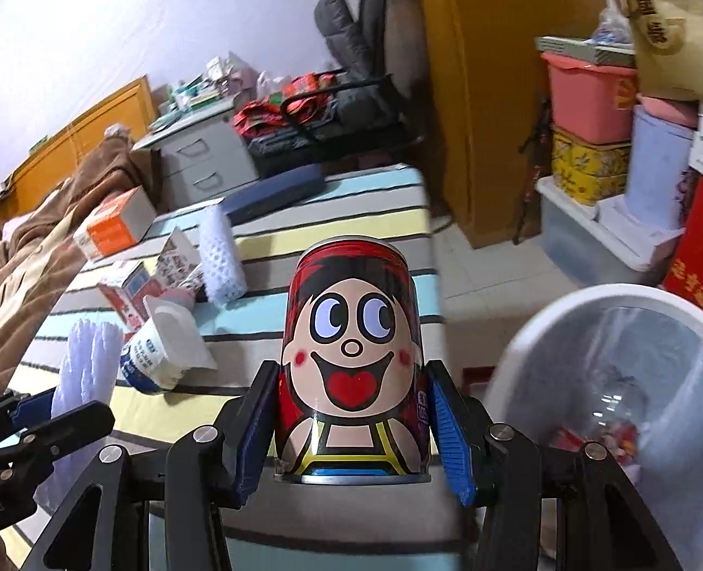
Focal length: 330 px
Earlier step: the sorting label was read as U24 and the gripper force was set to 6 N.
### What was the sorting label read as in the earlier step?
U24

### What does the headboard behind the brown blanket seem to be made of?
Wood

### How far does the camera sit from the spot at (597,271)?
The depth is 68.6 centimeters.

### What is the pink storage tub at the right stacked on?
The pink tub is on top of a yellow patterned box.

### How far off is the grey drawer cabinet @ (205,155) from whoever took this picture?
About 98.6 centimeters.

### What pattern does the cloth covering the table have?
Coloured stripes

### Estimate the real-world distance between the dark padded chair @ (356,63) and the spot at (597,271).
The distance is about 81.8 centimeters.

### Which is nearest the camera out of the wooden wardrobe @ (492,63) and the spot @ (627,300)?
The spot @ (627,300), I think.

